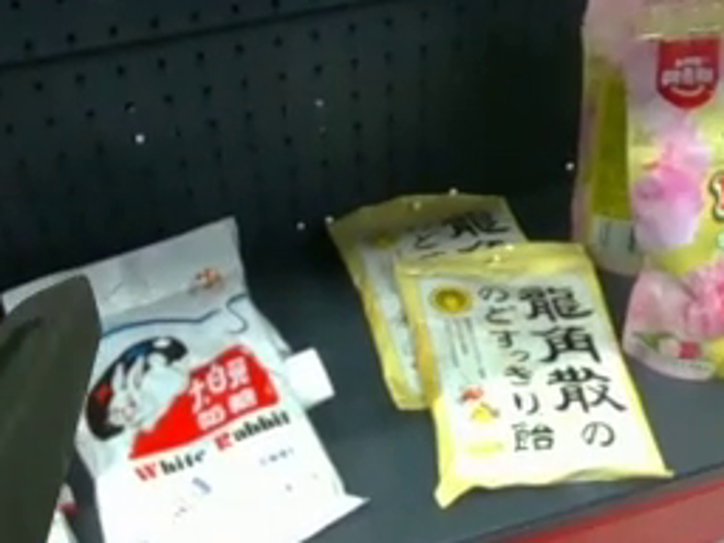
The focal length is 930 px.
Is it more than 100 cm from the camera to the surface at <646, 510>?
no
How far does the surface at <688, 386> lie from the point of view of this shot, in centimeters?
56.3
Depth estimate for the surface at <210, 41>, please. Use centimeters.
58.6
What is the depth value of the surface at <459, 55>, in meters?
0.646
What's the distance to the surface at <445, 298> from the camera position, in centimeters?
58.8
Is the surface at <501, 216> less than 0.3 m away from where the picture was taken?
no
